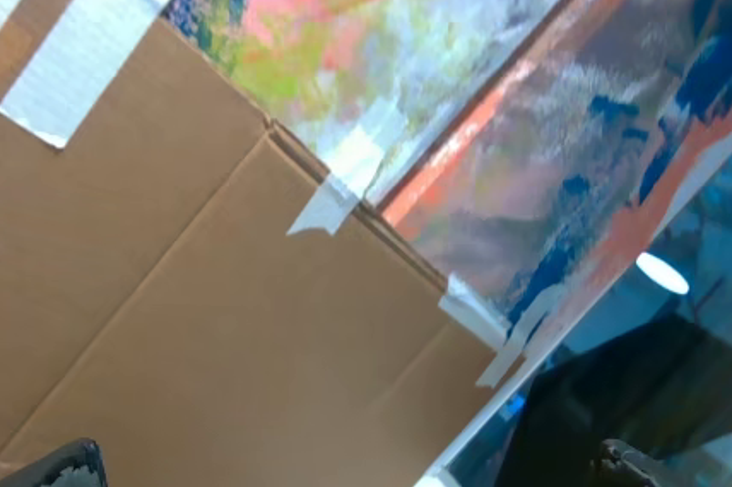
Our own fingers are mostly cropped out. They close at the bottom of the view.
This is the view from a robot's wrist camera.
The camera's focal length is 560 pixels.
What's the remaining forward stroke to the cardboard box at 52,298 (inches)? 13 inches
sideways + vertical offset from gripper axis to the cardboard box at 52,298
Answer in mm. Left 243 millimeters, then down 148 millimeters
